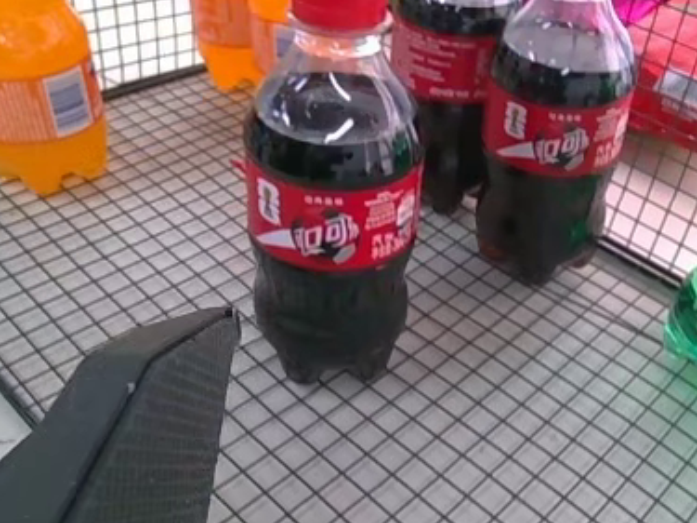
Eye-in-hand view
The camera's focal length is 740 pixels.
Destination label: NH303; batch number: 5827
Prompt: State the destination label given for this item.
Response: The destination label is NH303.

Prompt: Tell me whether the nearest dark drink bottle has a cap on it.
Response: Yes, it has a cap on it.

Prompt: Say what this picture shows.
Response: Several bottles of dark and orange soft drinks stand on a black wire grid, with a dark gripper finger reaching in from the lower left.

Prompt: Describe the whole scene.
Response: Bottles of dark soda with red labels stand on a black wire mesh over a pale surface, with orange drinks behind them to the left. Part of a green object shows at the right edge, and wire mesh sides rise at the back. A dark, ridged gripper finger extends in from the lower left.

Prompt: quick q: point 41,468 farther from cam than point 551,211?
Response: nope

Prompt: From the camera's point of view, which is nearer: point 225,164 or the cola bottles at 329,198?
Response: the cola bottles at 329,198

